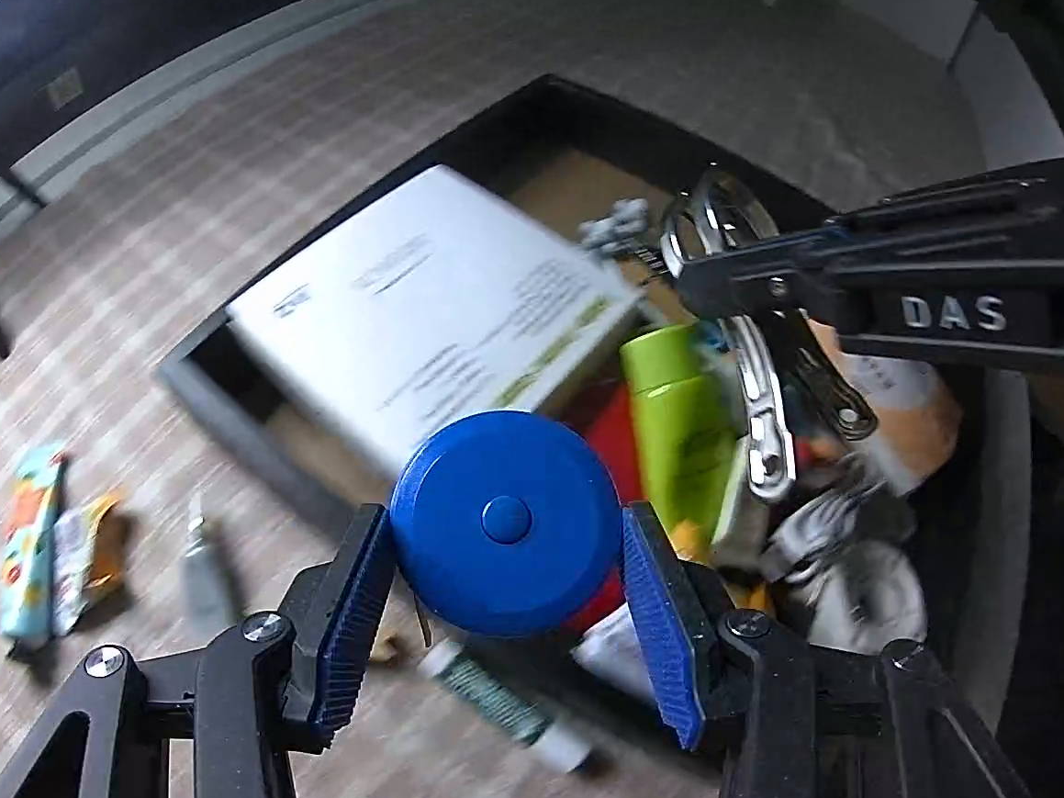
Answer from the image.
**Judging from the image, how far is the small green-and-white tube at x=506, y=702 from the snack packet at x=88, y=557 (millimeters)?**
approx. 186 mm

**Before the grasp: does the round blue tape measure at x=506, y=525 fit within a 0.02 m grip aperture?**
no

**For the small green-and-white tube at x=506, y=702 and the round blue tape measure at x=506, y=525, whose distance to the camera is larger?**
the small green-and-white tube

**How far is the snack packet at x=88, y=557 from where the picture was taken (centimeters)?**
approx. 18.5 cm

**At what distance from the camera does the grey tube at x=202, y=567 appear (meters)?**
approx. 0.196 m

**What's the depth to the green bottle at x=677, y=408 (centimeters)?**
approx. 18.9 cm

